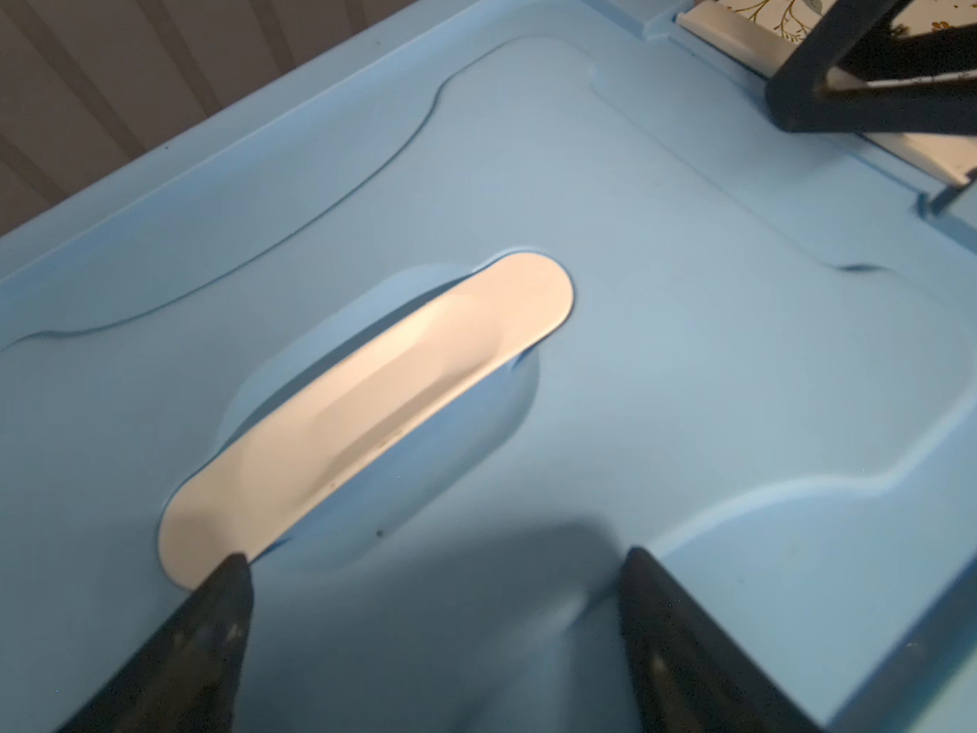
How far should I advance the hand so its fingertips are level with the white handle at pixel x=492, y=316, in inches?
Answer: 2 in
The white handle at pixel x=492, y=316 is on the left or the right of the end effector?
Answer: Right
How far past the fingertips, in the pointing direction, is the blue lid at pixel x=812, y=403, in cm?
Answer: 2 cm
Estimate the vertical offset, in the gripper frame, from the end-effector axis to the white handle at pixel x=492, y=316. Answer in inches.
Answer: Up by 1 in
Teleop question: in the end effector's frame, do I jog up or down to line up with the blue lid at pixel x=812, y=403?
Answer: Up
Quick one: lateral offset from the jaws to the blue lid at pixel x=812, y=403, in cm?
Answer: Right by 8 cm
